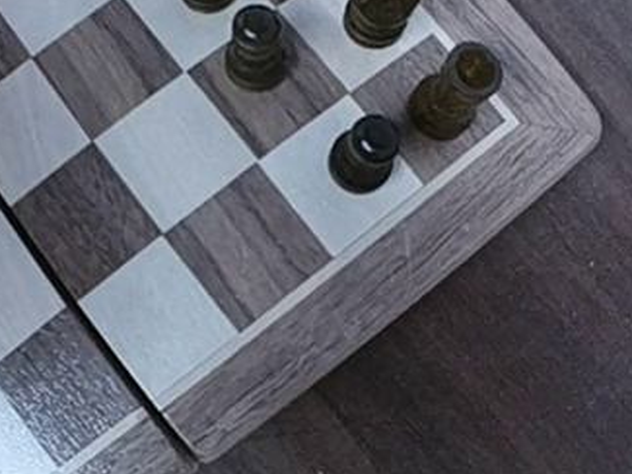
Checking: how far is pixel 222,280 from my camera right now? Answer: 159mm
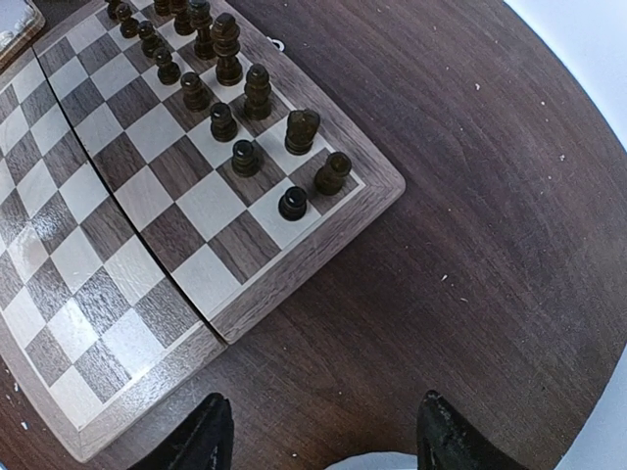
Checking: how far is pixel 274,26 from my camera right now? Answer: 232mm
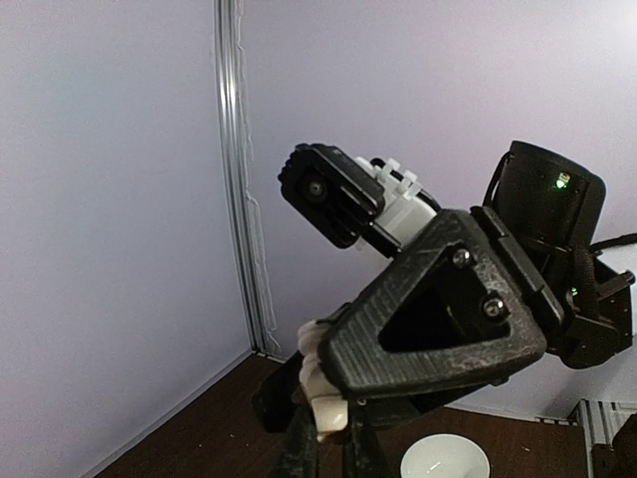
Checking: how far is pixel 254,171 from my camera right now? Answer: 675mm
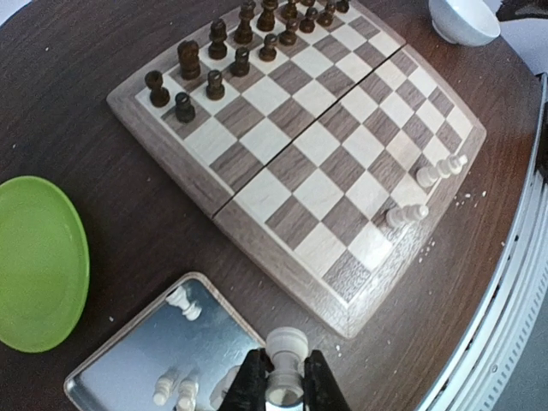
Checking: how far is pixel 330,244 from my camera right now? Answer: 215mm
